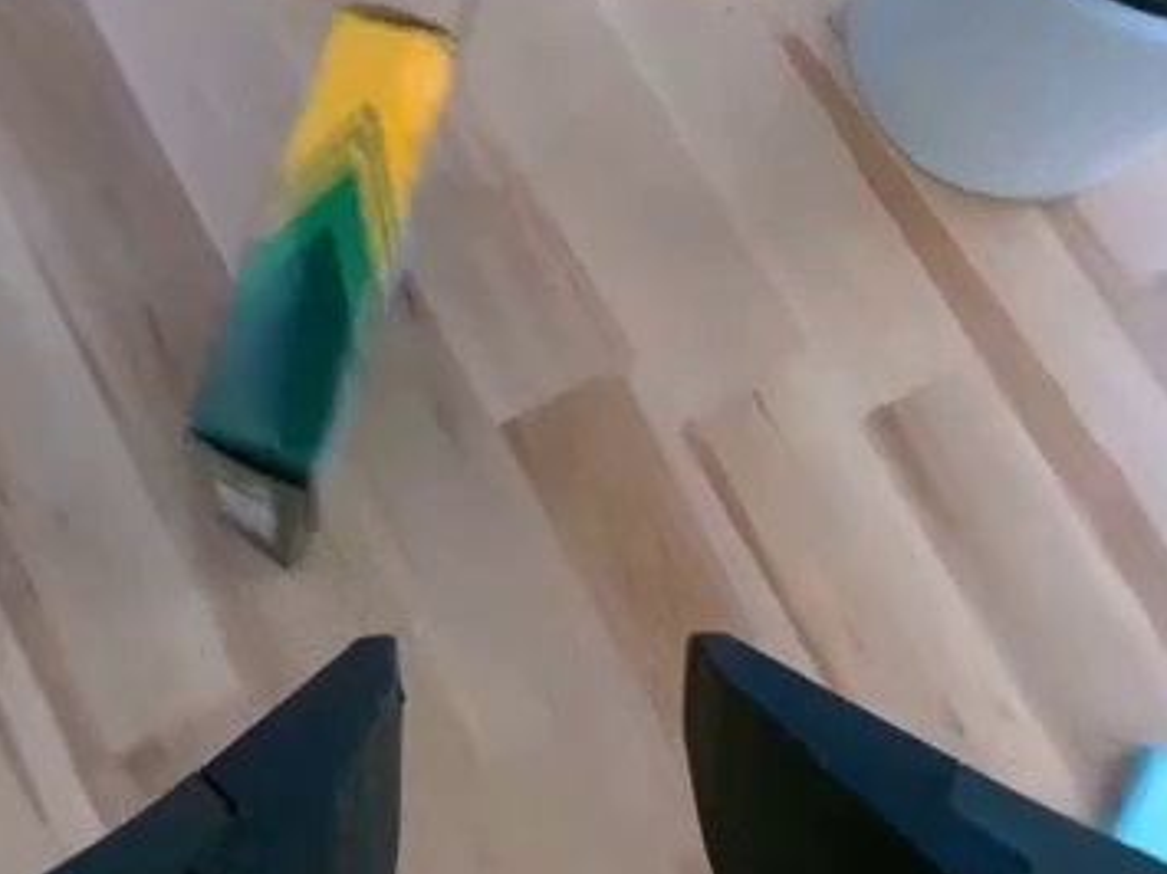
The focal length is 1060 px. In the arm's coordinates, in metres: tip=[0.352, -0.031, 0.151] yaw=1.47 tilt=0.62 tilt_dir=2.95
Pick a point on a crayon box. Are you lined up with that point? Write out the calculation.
Crayon box: at (307, 297)
Going straight down, the gripper lands at: (459, 730)
Error right in the image ≈ -0.035 m
Error up in the image ≈ 0.080 m
Image right, in the arm's axes = (cos(yaw), sin(yaw)) = (cos(1.47), sin(1.47)) = (0.101, 0.995)
Image up, in the arm's axes = (-sin(yaw), cos(yaw)) = (-0.995, 0.101)
Move = error right × image right + error up × image up = -0.035 × (0.101, 0.995) + 0.080 × (-0.995, 0.101) = (-0.083, -0.027) m
Target = tip + move = (0.352, -0.031) + (-0.083, -0.027) = (0.269, -0.058) m
Distance to move = √((-0.083)² + (-0.027)²) = 0.087 m
Lined up (within 0.02 m)? 0.087 ≥ 0.02, so no
